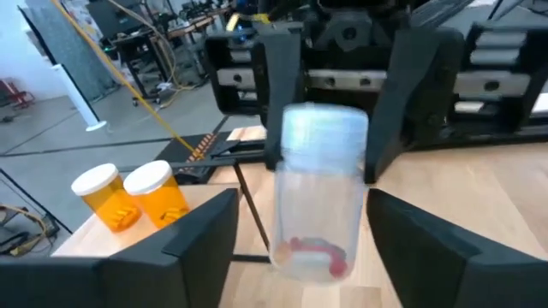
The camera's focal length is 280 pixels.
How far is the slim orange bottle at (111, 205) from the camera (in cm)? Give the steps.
Physical size ≈ 7.4 cm
Opposite edges: (88, 170), (126, 227)
Apparent size = √((126 - 88)² + (227 - 170)²) = 69 px
Depth = focal length × physical size / apparent size = 280 × 7.4 / 69 = 30.0 cm
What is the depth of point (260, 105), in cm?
17.4
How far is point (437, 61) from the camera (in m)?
0.12
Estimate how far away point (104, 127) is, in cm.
374.7
